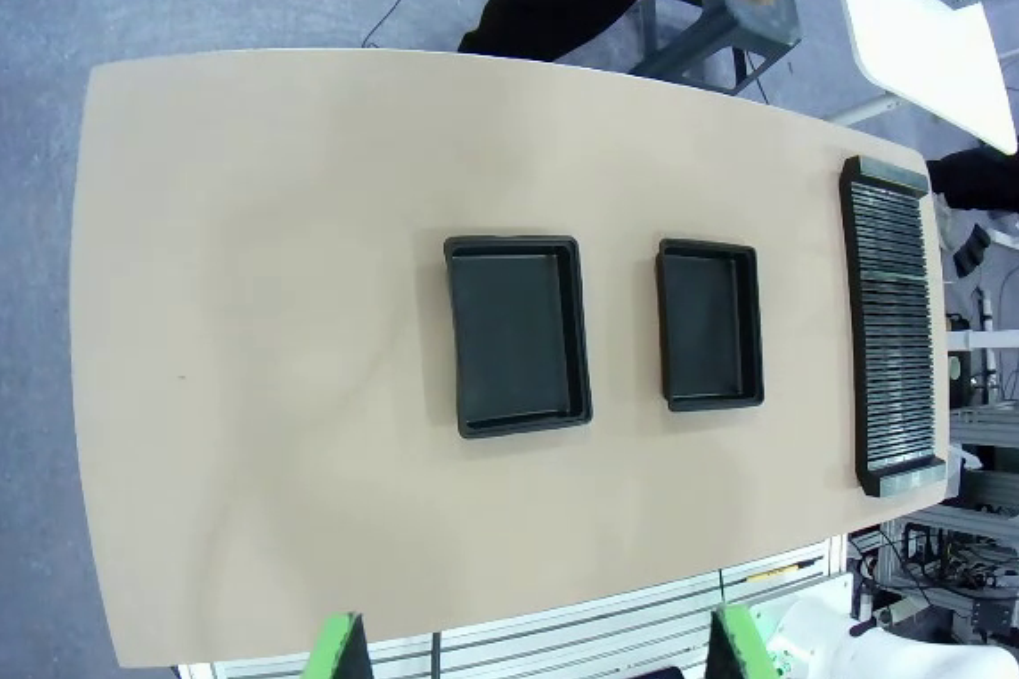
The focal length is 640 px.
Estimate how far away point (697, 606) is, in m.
0.92
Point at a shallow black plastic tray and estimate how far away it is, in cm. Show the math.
Position in the image: (515, 286)
Endpoints: (512, 237), (525, 431)
Size in pixels = √((525 - 512)² + (431 - 237)²) = 194 px
Physical size ≈ 18.9 cm
Depth = focal length · physical size / size in pixels = 640 · 18.9 / 194 = 62.4 cm
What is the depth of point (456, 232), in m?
0.61
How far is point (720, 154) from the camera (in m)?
0.72
